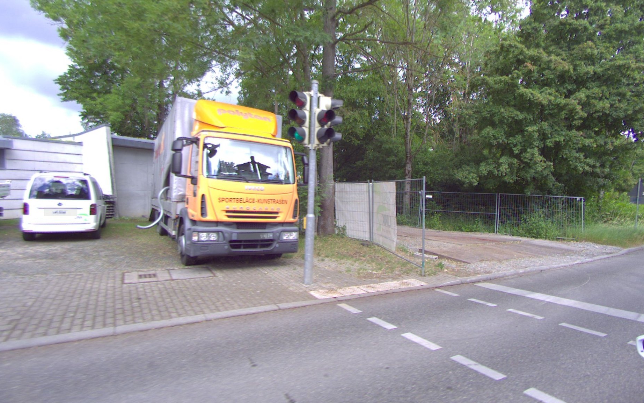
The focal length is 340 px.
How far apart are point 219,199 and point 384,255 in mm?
4489

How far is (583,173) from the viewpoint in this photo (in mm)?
15972

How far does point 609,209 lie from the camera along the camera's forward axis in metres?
21.7

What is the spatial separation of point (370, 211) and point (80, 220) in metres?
8.14

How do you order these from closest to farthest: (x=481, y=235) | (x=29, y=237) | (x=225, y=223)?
(x=225, y=223)
(x=29, y=237)
(x=481, y=235)

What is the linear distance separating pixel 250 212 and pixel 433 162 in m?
14.5

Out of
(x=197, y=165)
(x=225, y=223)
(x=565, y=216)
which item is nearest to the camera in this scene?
(x=225, y=223)

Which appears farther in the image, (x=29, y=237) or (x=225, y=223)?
(x=29, y=237)

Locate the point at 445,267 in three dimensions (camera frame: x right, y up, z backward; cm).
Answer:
(294, -152, -822)

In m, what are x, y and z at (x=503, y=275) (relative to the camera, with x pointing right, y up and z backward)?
(4.05, -1.58, -7.71)

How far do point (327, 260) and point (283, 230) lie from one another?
145 cm

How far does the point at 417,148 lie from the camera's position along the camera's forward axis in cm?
1948

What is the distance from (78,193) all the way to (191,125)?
174 inches

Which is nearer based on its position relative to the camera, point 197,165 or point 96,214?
point 197,165

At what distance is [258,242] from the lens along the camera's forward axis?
694 cm

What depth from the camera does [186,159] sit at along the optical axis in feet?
25.5

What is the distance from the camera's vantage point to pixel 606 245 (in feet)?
44.5

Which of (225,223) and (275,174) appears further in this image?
(275,174)

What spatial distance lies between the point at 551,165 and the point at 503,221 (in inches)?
129

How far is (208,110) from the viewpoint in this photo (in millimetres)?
7063

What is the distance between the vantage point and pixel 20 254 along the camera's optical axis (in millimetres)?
7289

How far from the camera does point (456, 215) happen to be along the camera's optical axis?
55.4 ft

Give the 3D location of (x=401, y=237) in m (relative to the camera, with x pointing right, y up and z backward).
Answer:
(2.75, -1.18, -11.96)
